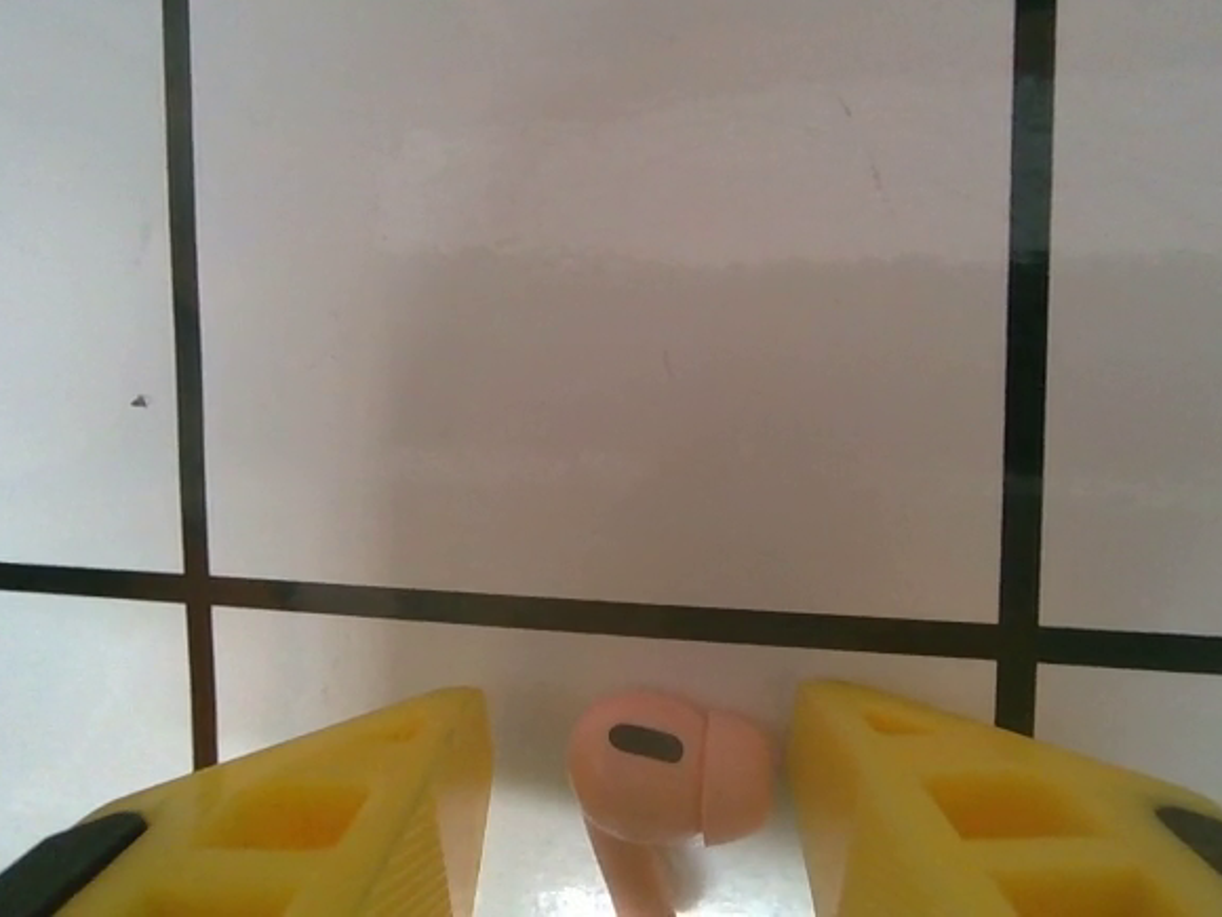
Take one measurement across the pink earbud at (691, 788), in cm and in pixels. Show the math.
True span ≈ 2.3 cm
Endpoints: (585, 825), (775, 760)
Span in pixels = √((775 − 585)² + (825 − 760)²) = 201 px
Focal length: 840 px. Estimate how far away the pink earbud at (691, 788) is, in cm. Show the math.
Distance = focal length × true span ÷ span in pixels = 840 × 2.3 ÷ 201 = 9.6 cm
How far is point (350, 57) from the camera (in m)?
0.099
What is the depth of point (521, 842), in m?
0.101
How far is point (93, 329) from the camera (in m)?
0.109
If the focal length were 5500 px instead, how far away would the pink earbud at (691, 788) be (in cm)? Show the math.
Distance = focal length × true span ÷ span in pixels = 5500 × 2.3 ÷ 201 = 62.9 cm
